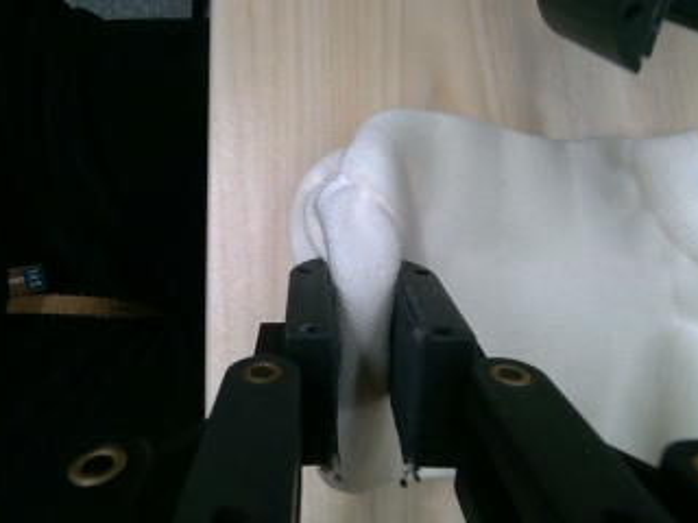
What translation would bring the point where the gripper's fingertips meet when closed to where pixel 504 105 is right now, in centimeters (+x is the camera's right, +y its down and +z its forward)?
(4.6, -5.2, 3.0)

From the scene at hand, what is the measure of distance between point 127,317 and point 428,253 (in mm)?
202

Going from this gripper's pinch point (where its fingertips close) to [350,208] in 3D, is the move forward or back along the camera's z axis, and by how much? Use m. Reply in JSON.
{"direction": "back", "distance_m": 0.025}

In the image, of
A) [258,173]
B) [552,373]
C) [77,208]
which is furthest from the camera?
[77,208]

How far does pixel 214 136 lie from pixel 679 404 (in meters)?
0.13

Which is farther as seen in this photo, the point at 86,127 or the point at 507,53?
the point at 86,127

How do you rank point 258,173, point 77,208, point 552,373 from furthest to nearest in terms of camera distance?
1. point 77,208
2. point 258,173
3. point 552,373

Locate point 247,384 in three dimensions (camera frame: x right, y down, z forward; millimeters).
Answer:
(-13, 16, 61)

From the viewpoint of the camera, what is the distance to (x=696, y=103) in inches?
5.63

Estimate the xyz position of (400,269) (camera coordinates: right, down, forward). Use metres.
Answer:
(0.009, 0.001, 0.089)

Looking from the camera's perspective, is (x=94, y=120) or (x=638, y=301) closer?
(x=638, y=301)

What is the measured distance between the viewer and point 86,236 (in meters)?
0.23

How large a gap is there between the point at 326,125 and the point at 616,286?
8.7 cm

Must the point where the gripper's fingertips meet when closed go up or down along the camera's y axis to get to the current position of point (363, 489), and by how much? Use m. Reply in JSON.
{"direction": "down", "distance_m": 0.037}

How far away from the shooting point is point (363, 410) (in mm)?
85

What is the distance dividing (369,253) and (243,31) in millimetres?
103

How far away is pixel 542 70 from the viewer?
0.14 meters

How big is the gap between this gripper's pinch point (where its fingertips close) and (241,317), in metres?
0.04

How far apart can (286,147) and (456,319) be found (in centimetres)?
8.7

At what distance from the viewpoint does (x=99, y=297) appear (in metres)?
0.24

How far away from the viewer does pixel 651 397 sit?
0.10 m

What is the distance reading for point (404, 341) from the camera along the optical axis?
7.5 cm

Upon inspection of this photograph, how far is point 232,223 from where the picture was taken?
0.14m

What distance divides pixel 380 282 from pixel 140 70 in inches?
9.16

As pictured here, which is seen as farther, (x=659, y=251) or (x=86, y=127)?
(x=86, y=127)

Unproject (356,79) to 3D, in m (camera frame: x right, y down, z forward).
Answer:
(0.002, -0.055, 0.144)

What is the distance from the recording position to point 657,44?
14.7 cm
